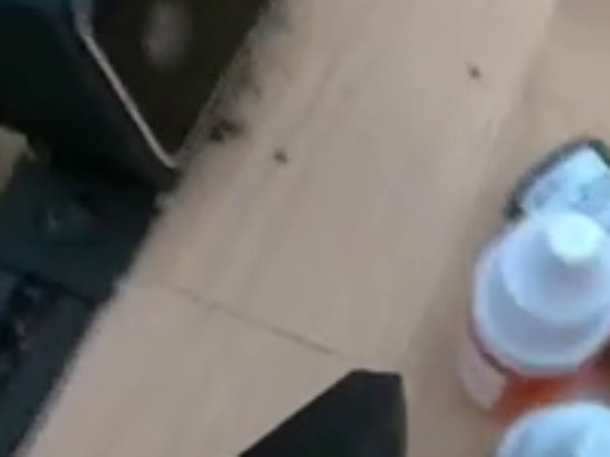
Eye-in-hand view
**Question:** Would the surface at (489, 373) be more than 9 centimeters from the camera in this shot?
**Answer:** yes

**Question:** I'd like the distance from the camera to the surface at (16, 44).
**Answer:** 12.5 centimeters

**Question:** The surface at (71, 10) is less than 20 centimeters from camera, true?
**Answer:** yes

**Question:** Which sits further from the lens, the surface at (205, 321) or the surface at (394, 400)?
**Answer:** the surface at (205, 321)

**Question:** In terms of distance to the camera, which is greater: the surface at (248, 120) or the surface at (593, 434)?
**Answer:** the surface at (248, 120)

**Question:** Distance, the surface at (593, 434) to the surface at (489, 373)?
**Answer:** 2.8 centimeters

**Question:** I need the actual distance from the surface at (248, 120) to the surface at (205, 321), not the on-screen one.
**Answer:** 3.4 centimeters

